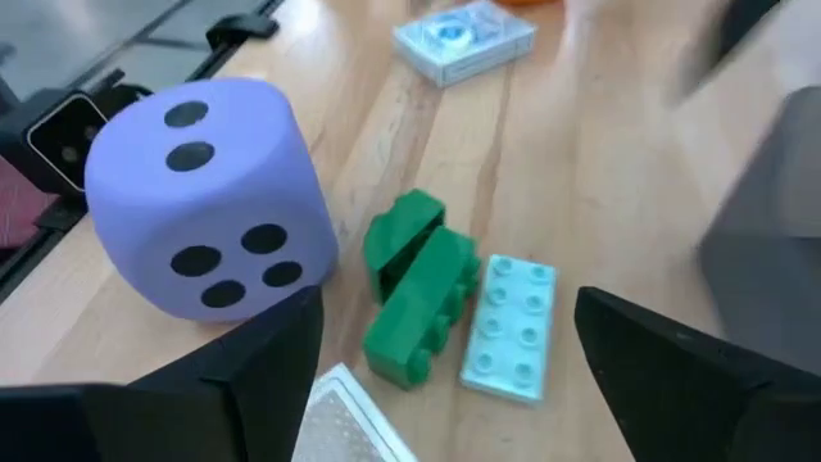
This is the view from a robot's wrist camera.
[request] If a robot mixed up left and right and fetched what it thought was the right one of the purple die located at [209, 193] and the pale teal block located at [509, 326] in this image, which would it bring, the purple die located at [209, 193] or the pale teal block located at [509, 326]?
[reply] the purple die
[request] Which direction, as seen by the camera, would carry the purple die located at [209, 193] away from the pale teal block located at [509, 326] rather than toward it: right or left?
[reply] left
